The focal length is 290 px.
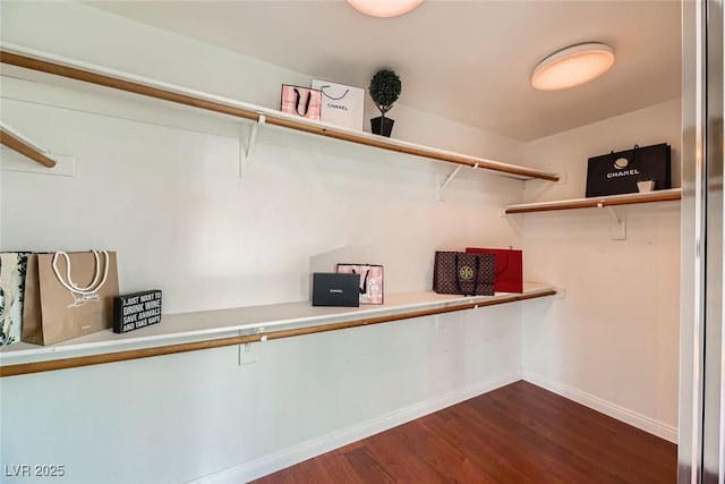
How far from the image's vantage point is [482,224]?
233 centimetres

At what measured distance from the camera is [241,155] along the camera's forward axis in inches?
57.2

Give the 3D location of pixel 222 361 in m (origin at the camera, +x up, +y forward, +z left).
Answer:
(-0.56, 1.39, 0.66)

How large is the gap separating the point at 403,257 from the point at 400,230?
0.60ft

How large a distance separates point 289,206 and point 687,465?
1569 millimetres

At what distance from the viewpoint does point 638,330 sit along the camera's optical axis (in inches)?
75.8

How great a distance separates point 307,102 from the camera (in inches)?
55.2

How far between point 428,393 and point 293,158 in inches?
69.5

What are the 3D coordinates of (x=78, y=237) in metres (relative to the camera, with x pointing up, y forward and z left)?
(0.02, 1.15, 1.11)

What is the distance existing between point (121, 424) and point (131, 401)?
0.09m

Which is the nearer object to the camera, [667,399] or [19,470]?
[19,470]

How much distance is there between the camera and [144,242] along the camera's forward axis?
4.13ft

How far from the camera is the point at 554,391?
91.0 inches

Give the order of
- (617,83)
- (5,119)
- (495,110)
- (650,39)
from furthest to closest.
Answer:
(495,110), (617,83), (650,39), (5,119)

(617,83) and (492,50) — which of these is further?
(617,83)

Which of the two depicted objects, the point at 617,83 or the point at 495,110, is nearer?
the point at 617,83

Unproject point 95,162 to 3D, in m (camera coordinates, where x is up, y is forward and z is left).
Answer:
(0.32, 1.18, 1.07)

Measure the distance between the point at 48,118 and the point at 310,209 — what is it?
108 centimetres

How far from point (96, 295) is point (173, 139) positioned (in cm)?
71

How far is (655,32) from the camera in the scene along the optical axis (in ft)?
4.06

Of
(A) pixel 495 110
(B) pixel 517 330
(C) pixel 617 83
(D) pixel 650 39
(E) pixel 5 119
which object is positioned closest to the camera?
(E) pixel 5 119

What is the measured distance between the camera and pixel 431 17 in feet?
3.92

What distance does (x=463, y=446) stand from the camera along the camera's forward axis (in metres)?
1.71
